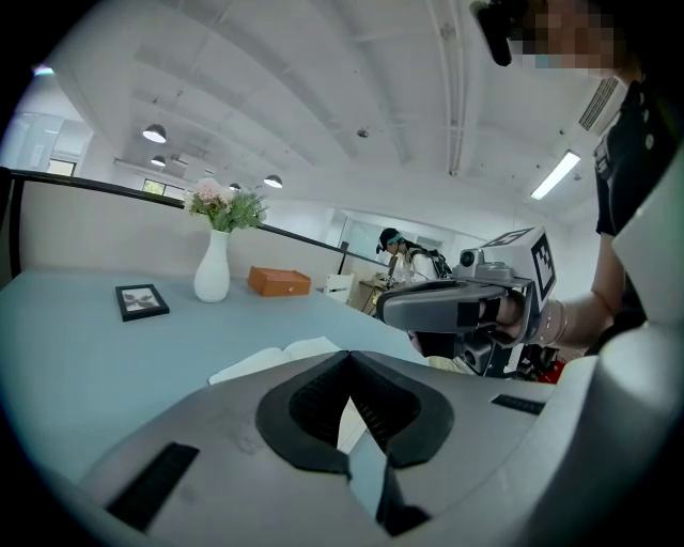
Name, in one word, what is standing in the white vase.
Flowers
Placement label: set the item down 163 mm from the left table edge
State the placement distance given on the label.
The label gives a placement distance of 163 mm.
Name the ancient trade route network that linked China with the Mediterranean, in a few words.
The Silk Road
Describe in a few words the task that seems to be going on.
Handling an open book with grippers
Of the book near x=280, y=358 and point x=313, y=160, which lies nearer to the camera? Answer in a sentence.
Of the book near x=280, y=358 and point x=313, y=160, the lower depth value goes to the book near x=280, y=358.
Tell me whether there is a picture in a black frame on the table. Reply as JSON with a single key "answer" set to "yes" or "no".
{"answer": "yes"}
